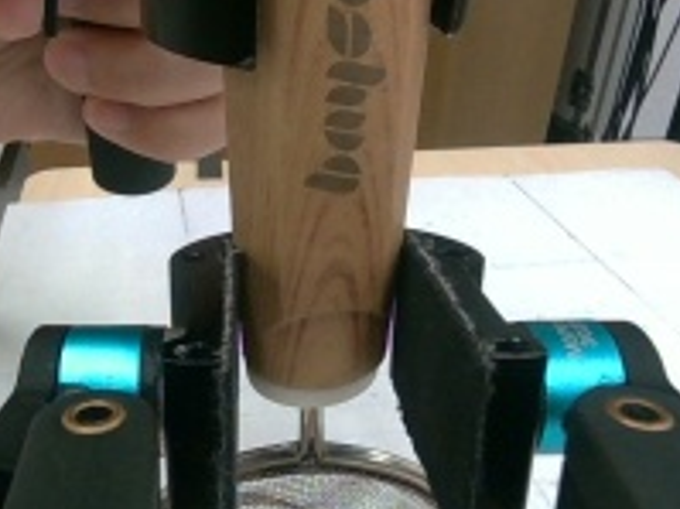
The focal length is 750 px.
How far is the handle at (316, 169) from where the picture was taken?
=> I'd say 8.2 centimetres.
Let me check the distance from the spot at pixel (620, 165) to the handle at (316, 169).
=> That's roughly 64.5 centimetres.
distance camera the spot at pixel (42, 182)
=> The spot at pixel (42, 182) sits about 55.2 centimetres away.
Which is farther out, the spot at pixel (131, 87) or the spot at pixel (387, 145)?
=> The spot at pixel (131, 87) sits farther back.
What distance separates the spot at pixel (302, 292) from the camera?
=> Its depth is about 8.7 centimetres.
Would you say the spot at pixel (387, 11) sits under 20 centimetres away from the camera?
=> Yes
